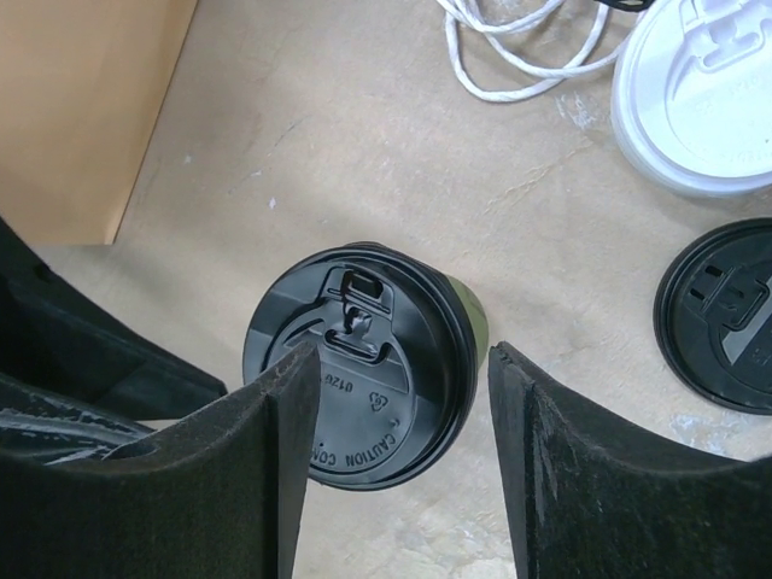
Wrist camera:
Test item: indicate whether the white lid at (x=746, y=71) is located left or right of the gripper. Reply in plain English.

Right, no doubt.

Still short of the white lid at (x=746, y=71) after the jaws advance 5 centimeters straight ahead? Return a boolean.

true

